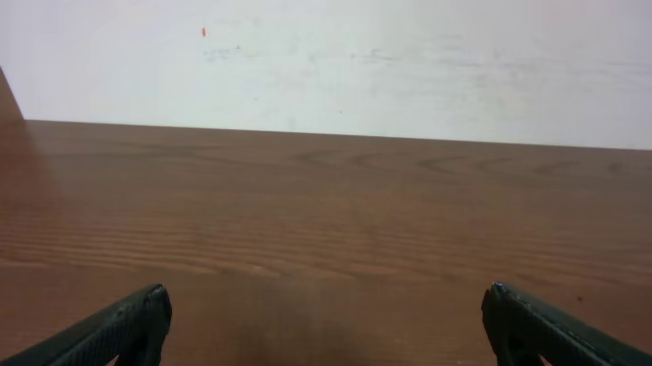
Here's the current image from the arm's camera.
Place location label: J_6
If I'm looking through this camera, how far away is the white wall at 326,51? Answer in inches. Digits only.
20.5
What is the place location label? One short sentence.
The place location label is J_6.
How far is the point at 373,266 from where the picture was taken? Answer in inches. Digits only.
13.2
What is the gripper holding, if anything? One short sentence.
The gripper isn't holding anything.
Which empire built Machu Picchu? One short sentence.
The Inca Empire built Machu Picchu.
I need to know which of the point at 141,240 and the point at 445,136 is farther from the camera.
point at 445,136
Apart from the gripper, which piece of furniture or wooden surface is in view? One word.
Table
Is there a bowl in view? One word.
No
